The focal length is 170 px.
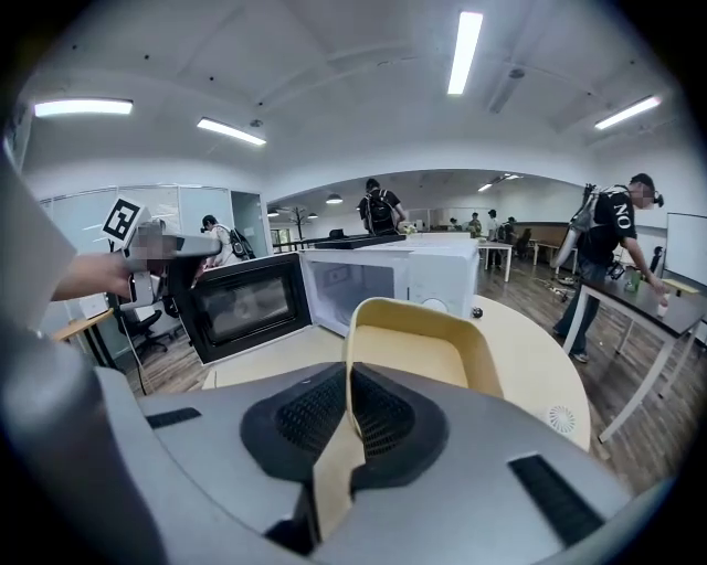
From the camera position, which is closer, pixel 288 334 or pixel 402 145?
pixel 288 334

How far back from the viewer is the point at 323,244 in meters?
0.403

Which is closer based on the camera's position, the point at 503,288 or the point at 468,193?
the point at 503,288

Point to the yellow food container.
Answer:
(425, 356)

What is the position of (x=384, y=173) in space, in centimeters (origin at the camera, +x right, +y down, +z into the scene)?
(63.0, -209.0, 287.7)

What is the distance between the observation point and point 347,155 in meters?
2.974

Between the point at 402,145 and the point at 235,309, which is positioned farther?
the point at 402,145

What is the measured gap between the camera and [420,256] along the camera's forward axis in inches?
8.72

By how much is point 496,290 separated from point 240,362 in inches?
140.55

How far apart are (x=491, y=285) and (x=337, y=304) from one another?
349.7 cm

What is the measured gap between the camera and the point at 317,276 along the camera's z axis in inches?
20.77

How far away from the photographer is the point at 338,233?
134.89 inches

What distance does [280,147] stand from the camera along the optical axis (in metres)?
3.301

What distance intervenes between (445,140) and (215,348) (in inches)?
157.69

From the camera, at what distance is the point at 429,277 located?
0.718ft

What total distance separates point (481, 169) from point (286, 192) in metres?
4.208

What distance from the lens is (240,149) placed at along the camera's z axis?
2.851 m

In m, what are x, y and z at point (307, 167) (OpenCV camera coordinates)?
(-1.023, -2.611, 3.304)
